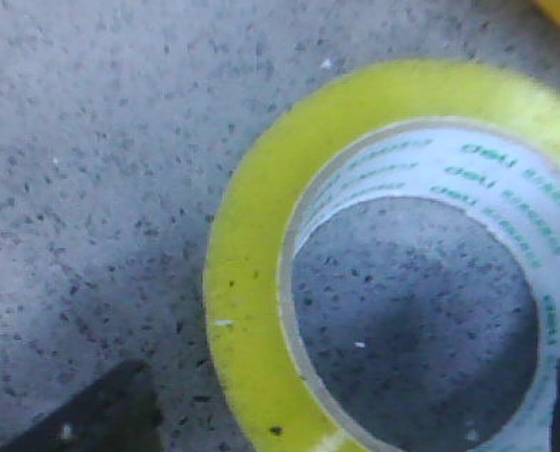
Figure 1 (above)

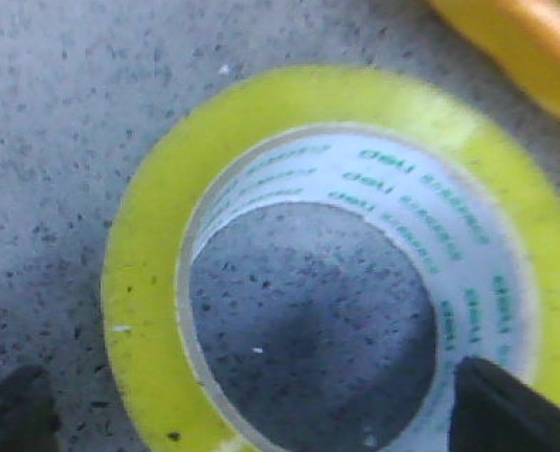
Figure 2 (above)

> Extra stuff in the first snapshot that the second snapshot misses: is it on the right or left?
left
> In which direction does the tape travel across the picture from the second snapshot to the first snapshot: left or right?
right
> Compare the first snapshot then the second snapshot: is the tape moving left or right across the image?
left
